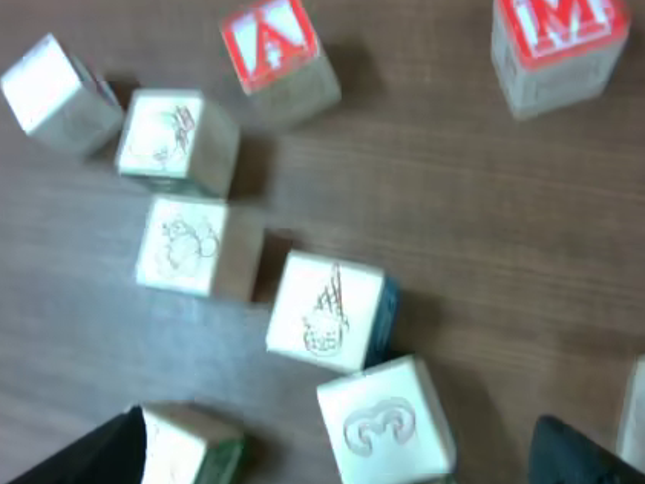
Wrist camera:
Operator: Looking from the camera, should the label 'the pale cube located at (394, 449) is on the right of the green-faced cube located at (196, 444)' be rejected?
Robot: no
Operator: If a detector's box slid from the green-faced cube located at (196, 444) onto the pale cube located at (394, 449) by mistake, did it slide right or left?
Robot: right
